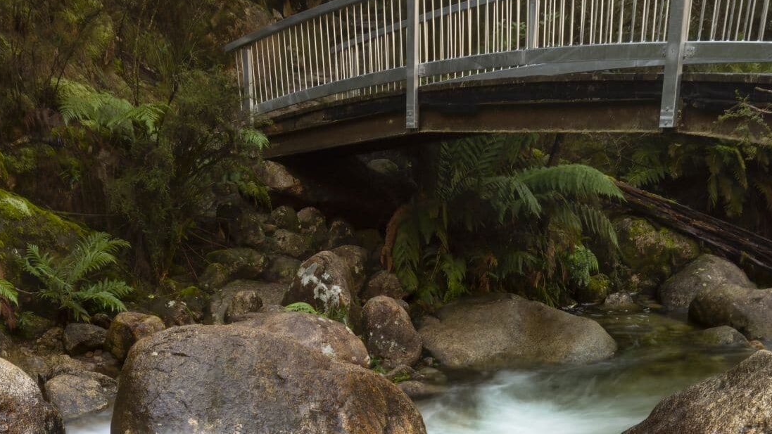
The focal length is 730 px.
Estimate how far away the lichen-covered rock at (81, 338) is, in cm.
641.8
